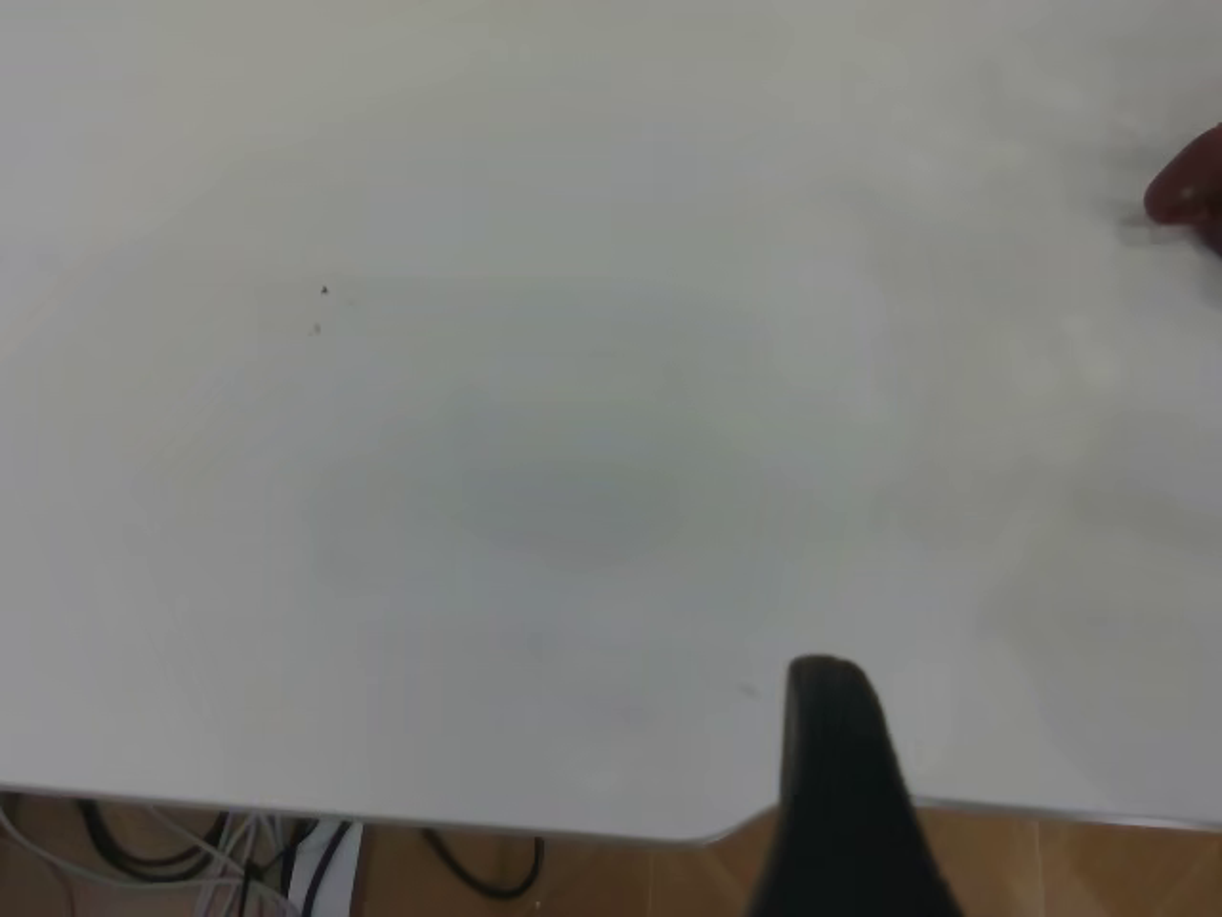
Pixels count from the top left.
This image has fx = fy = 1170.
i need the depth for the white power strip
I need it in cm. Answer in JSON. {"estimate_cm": 129.0}
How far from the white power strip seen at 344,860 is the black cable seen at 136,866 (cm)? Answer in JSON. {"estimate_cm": 22.3}
